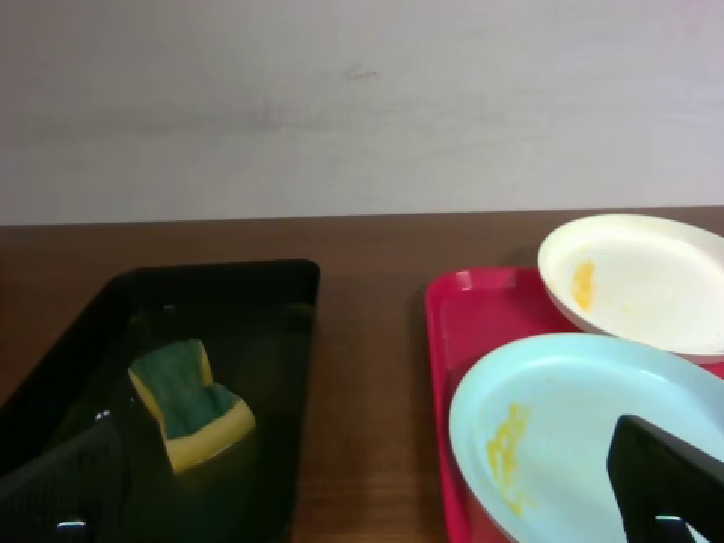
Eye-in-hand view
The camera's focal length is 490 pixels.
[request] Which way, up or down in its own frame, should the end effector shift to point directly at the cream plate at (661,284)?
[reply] In the gripper frame, pointing straight at the cream plate at (661,284) requires the gripper to move down.
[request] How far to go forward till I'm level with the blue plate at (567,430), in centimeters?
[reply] The approach-axis offset between the TCP and the blue plate at (567,430) is 16.2 centimeters.
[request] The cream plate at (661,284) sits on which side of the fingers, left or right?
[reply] Relative to the gripper, the cream plate at (661,284) is on the right.
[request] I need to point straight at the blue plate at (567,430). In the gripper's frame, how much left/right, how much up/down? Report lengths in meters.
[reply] To center the blue plate at (567,430) on the tool axis, the gripper moves 0.124 meters to the right and 0.153 meters down.
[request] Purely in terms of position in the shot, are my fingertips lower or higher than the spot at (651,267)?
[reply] The fingertips are lower in the shot.
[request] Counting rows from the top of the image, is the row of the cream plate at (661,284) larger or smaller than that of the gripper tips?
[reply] The row number is smaller for the cream plate at (661,284).
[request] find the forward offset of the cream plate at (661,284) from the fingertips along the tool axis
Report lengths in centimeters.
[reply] The forward distance from the fingertips along the gripper's axis to the cream plate at (661,284) is 31.0 centimeters.
